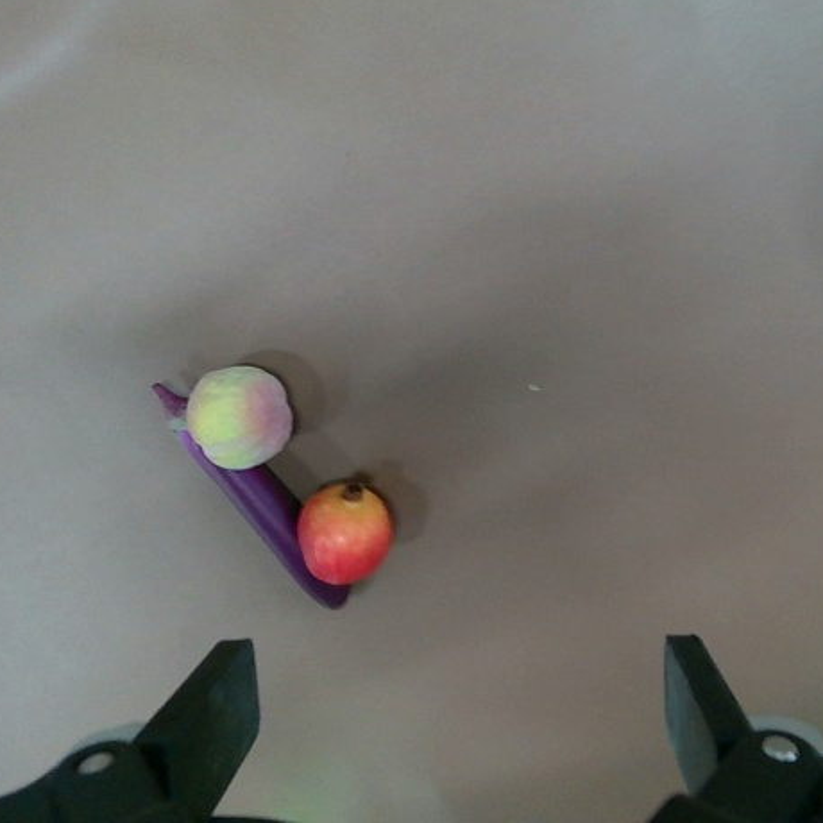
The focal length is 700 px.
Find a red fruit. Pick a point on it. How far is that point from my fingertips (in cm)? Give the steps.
Where the fingertips would meet: pixel (461, 648), depth ≈ 16.4 cm
Red fruit: pixel (346, 519), depth ≈ 54.5 cm
Forward = object depth - fingertip depth = 54.5 - 16.4 = 38.1 cm
Right of the fingertips ≈ -11.6 cm
Down from the fingertips ≈ 3.7 cm
Total distance = √(forward² + right² + down²) = √(38.1² + (-11.6)² + 3.7²) = 40.0 cm
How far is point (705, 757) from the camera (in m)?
0.12
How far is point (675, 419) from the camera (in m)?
0.52
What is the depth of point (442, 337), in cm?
52.7
